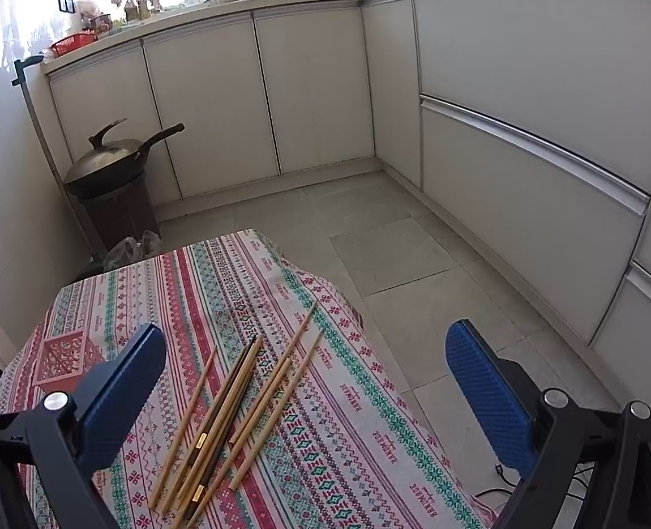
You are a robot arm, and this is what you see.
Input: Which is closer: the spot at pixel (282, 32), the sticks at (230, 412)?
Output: The sticks at (230, 412).
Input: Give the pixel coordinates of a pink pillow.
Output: I'd need a view that shows the pink pillow, and this one doesn't.
